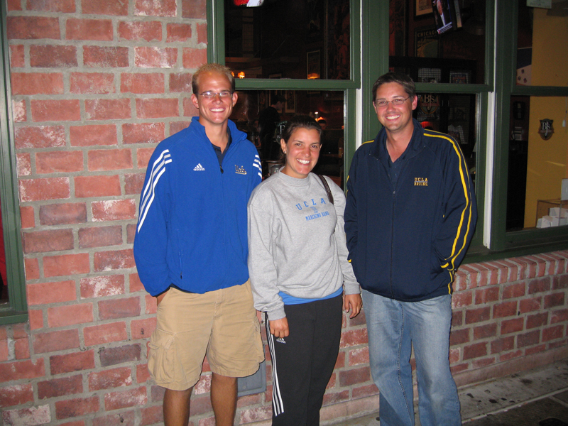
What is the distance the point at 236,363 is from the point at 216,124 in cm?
126

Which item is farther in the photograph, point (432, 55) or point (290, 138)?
point (432, 55)

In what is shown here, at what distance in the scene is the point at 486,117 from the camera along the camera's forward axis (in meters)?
3.26

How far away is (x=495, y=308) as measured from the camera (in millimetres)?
3248

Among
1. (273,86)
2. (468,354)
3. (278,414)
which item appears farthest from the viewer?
(468,354)

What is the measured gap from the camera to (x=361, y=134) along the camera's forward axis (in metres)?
2.88

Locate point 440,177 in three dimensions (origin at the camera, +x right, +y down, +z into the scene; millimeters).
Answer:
(775, -178, 2141)

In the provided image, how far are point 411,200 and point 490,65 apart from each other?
5.59 ft

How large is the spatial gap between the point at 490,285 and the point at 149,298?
7.88ft

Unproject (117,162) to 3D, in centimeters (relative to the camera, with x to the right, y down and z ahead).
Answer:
(-90, -27, 233)

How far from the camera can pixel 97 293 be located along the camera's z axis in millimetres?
2367

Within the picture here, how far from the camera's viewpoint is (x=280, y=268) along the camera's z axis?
6.94 ft

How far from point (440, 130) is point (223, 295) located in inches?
85.7

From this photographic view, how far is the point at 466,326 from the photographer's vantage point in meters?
3.18

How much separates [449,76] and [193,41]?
6.24ft

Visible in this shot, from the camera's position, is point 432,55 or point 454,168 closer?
point 454,168

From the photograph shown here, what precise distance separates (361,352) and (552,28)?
3316 mm

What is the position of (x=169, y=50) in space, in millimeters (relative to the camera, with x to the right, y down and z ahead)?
(-626, -886, 2361)

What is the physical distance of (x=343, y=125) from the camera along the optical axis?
2.90 m

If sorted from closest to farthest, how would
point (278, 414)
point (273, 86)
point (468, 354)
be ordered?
point (278, 414), point (273, 86), point (468, 354)

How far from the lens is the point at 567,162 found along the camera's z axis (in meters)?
4.02

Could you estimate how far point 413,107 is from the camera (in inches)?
89.0

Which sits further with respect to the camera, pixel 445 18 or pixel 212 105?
pixel 445 18
